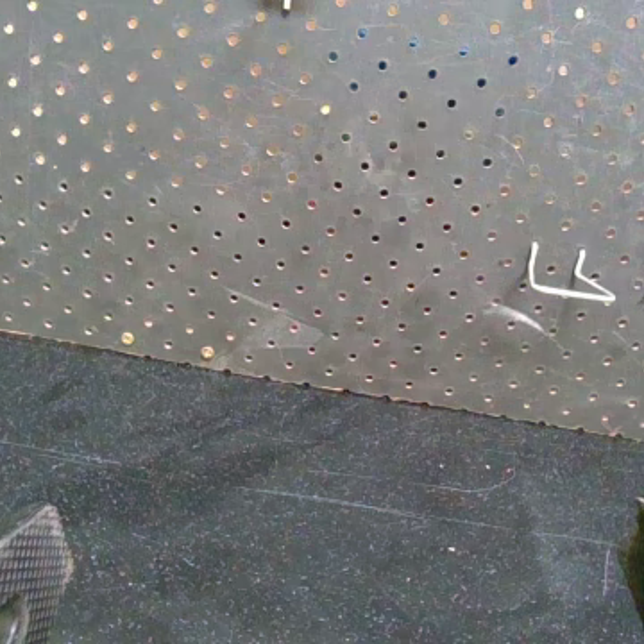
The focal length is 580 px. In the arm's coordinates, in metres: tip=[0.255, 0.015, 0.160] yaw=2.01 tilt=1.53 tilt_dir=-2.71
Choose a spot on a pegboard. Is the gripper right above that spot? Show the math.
Pegboard: at (242, 188)
Where the gripper would land: below the picture
Offset right in the picture ≈ -0.063 m
Offset up in the picture ≈ 0.252 m
Picture right, in the arm's axes = (cos(yaw), sin(yaw)) = (cos(2.01), sin(2.01)) = (-0.425, 0.905)
Picture up, in the arm's axes = (-sin(yaw), cos(yaw)) = (-0.905, -0.425)
Move = offset right × picture right + offset up × picture up = -0.063 × (-0.425, 0.905) + 0.252 × (-0.905, -0.425) = (-0.201, -0.164) m
New position = tip + move = (0.255, 0.015) + (-0.201, -0.164) = (0.054, -0.149) m
Distance to move = √((-0.201)² + (-0.164)²) = 0.259 m
Lined up (within 0.02 m)? 0.259 ≥ 0.02, so no
